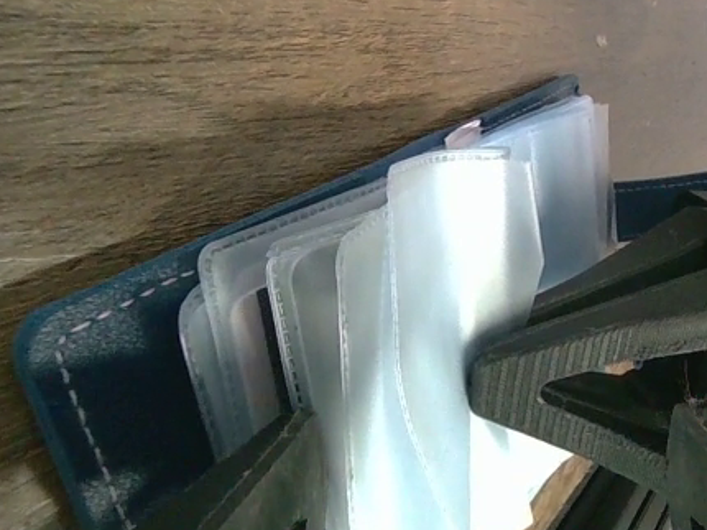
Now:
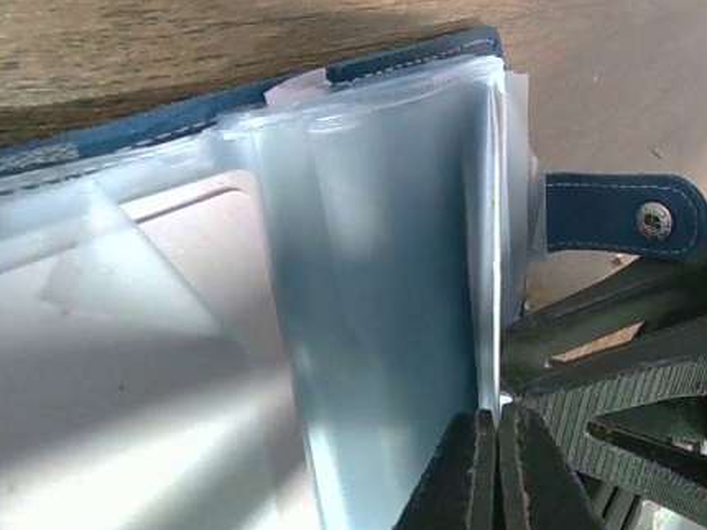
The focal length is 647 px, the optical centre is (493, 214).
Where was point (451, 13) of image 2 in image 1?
[554, 70]
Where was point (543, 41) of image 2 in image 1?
[612, 92]
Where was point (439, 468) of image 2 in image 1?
on the gripper
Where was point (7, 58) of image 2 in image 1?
[347, 91]
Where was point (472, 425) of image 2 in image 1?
on the gripper
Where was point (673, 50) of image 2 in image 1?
out of view
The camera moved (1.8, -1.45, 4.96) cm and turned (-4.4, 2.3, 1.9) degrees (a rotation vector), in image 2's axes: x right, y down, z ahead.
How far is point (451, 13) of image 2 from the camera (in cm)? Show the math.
Same point in image 1: (554, 70)
Lens distortion: small
Corrected for the turn = (554, 70) rotated by (4.4, -2.3, -1.9) degrees = (523, 16)
Parallax in x = 523 - 451 = 72 px
Pixels from centre = 523 - 493 = 30 px
Depth = (focal length · move right - pixels from centre · move ahead) / parallax = (647 · 1.8 - 30 · 4.96) / 72 = (1164.6 - 148.8) / 72 = 1015.8 / 72 = 14.1 cm
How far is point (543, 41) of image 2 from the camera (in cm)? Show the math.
Same point in image 1: (612, 92)
Lens distortion: small
Corrected for the turn = (612, 92) rotated by (4.4, -2.3, -1.9) degrees = (582, 37)
Parallax in x = 582 - 543 = 39 px
Pixels from centre = 582 - 493 = 89 px
Depth = (focal length · move right - pixels from centre · move ahead) / parallax = (647 · 1.8 - 89 · 4.96) / 39 = (1164.6 - 441.44) / 39 = 723.16 / 39 = 18.5 cm
